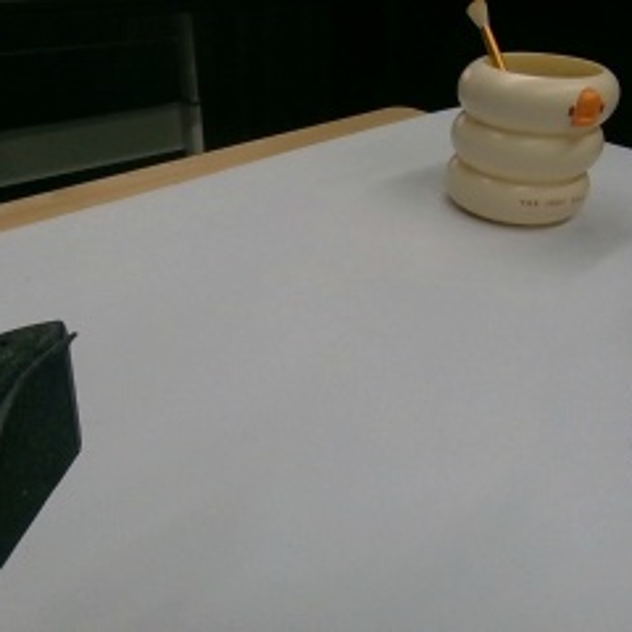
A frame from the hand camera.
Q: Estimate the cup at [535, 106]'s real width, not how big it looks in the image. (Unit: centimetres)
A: 9.6 centimetres.
